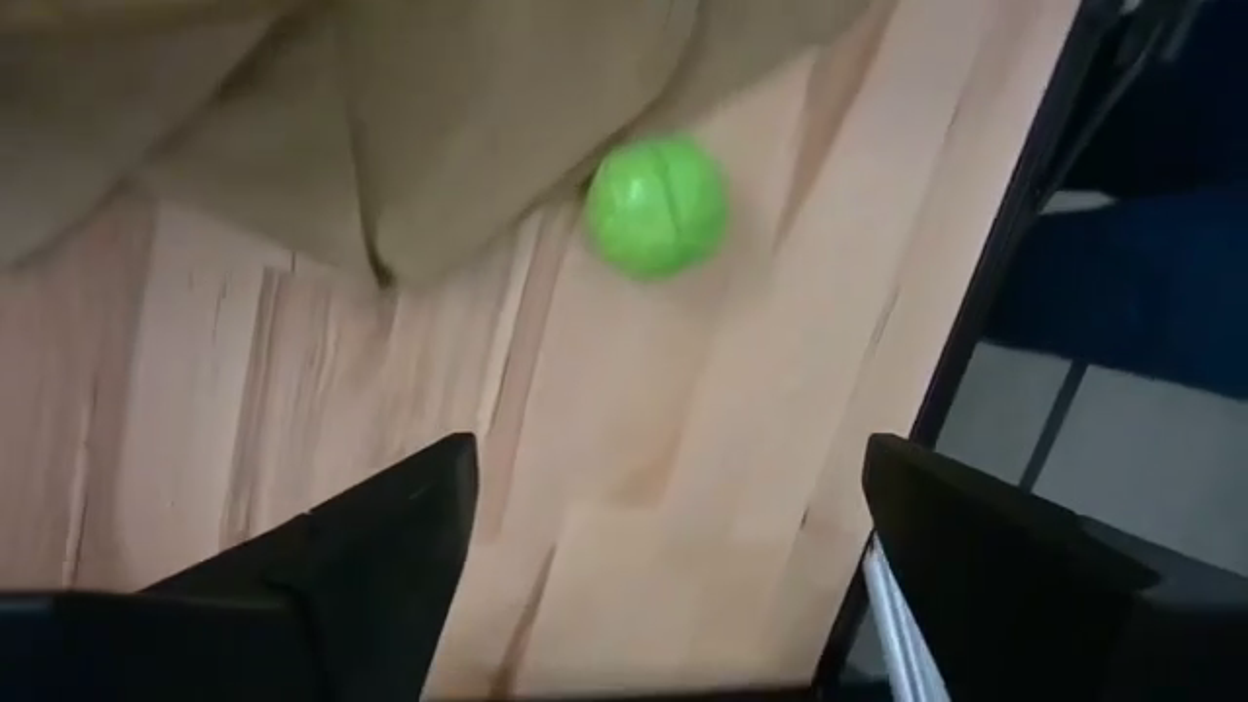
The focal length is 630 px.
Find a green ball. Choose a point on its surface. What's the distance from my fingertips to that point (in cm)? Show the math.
Where the fingertips would meet: at (686, 466), depth ≈ 11.0 cm
Green ball: at (656, 203), depth ≈ 21.8 cm
Ahead = object depth − fingertip depth = 21.8 − 11.0 = 10.8 cm
Right of the fingertips ≈ 0.0 cm
Down from the fingertips ≈ -7.2 cm
Total distance = √(ahead² + right² + down²) = √(10.8² + 0.0² + (-7.2)²) = 13.0 cm
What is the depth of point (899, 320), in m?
0.328
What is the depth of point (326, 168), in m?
0.201
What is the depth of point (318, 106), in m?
0.196
